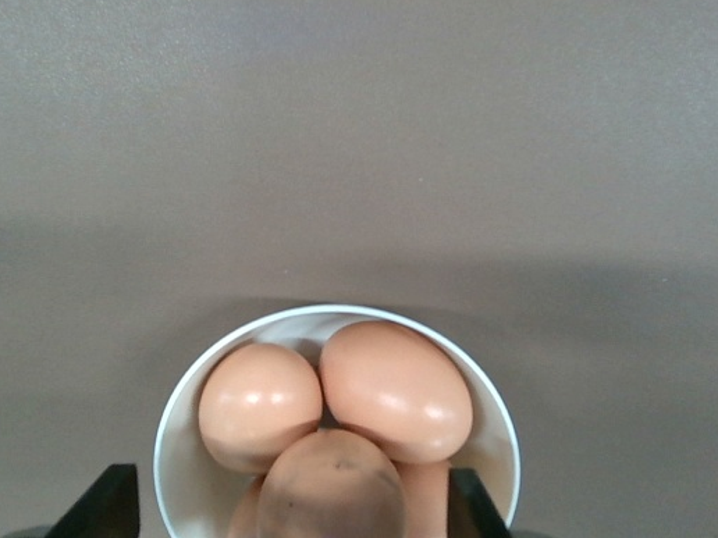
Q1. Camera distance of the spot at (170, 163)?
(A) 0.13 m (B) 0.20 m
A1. B

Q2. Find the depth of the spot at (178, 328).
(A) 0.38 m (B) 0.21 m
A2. B

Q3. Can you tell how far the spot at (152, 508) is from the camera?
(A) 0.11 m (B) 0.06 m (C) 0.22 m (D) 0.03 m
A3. C

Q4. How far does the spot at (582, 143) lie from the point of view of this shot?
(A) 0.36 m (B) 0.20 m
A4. B

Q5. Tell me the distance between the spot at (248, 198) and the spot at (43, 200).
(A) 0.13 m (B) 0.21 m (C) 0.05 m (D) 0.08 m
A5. D

